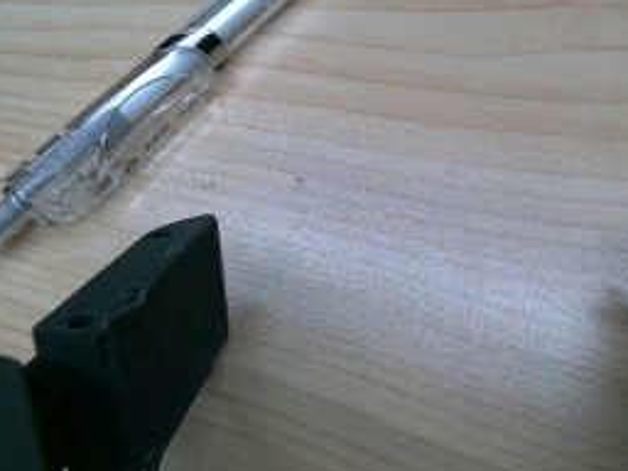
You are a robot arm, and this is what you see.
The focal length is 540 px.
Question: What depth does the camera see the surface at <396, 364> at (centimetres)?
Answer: approx. 9.7 centimetres

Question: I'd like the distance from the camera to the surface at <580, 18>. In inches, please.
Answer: approx. 5.1 inches

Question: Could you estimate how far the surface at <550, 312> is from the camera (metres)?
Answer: approx. 0.097 metres

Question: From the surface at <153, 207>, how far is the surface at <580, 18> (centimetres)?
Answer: approx. 11.5 centimetres

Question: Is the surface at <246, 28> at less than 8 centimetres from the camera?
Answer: no

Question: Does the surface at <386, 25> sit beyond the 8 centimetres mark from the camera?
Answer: yes

